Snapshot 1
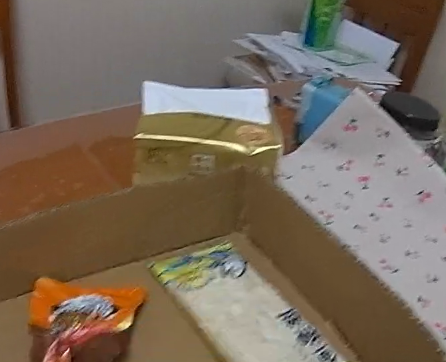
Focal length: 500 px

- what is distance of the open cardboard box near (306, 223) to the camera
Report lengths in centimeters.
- 33.1 cm
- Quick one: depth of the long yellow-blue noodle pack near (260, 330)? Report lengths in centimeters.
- 29.5 cm
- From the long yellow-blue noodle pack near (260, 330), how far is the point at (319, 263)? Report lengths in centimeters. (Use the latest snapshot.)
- 6.3 cm
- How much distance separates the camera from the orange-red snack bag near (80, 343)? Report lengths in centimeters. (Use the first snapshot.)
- 26.2 cm
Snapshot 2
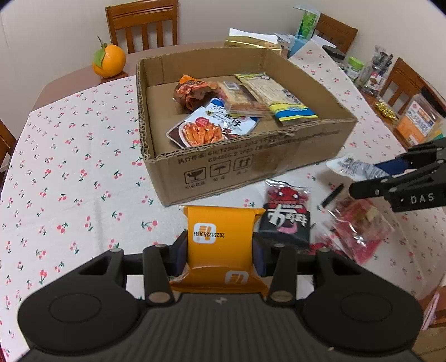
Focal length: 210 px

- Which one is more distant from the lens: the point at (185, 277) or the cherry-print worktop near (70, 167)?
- the cherry-print worktop near (70, 167)
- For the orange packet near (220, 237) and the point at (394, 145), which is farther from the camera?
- the point at (394, 145)
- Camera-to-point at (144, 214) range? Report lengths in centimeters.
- 21.0 cm
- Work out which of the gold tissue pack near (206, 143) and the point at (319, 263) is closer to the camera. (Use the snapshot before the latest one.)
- the point at (319, 263)
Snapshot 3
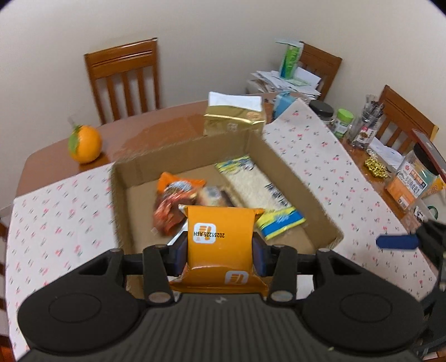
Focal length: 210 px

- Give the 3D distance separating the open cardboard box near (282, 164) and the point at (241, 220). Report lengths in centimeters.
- 19.6 cm
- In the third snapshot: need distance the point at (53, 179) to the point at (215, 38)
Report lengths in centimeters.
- 112.4 cm
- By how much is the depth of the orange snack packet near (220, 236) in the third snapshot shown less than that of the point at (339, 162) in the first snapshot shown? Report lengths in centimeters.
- 39.4 cm
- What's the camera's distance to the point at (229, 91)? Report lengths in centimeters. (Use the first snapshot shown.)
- 52.2 cm
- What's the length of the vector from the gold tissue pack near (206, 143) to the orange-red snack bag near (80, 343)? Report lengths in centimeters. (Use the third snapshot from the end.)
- 22.5 cm
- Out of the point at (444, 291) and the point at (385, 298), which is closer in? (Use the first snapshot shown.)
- the point at (385, 298)
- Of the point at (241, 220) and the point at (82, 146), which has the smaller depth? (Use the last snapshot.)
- the point at (241, 220)
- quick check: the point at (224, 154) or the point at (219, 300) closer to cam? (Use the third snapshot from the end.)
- the point at (219, 300)
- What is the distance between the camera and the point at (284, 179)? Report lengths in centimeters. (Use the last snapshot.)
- 31.5 cm
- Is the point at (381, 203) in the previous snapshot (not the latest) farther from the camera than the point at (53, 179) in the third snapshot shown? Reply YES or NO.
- NO
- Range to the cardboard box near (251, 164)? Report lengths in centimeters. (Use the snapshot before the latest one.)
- 20.7 cm
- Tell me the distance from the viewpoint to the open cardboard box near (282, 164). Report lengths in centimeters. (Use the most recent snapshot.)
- 31.2 cm
